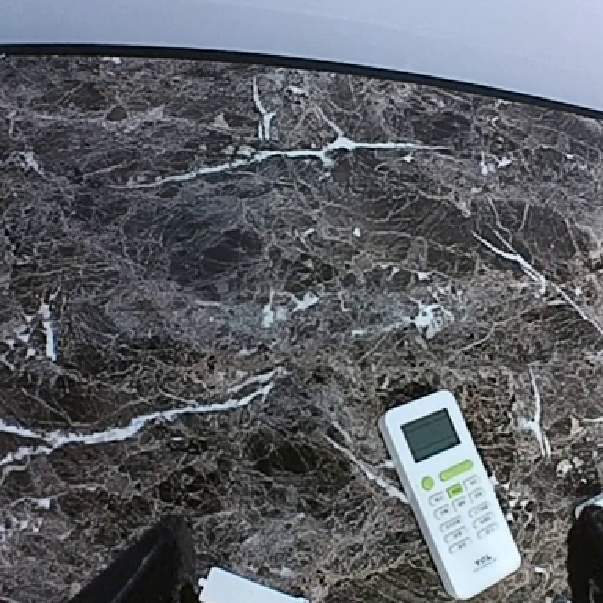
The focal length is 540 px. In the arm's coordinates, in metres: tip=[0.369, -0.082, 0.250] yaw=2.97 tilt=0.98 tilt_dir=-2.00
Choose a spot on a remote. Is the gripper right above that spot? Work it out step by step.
Remote: at (427, 440)
Where the gripper would land: (241, 535)
Gap right in the image ~ 0.116 m
Gap up in the image ~ 0.065 m
Image right, in the arm's axes = (cos(yaw), sin(yaw)) = (cos(2.97), sin(2.97)) = (-0.985, 0.171)
Image up, in the arm's axes = (-sin(yaw), cos(yaw)) = (-0.171, -0.985)
Move = gap right * image right + gap up * image up = 0.116 * (-0.985, 0.171) + 0.065 * (-0.171, -0.985) = (-0.125, -0.044) m
New position = tip + move = (0.369, -0.082) + (-0.125, -0.044) = (0.244, -0.126) m
Distance to move = sqrt((-0.125)**2 + (-0.044)**2) = 0.133 m
Lined up (within 0.02 m)? 0.133 >= 0.02, so no
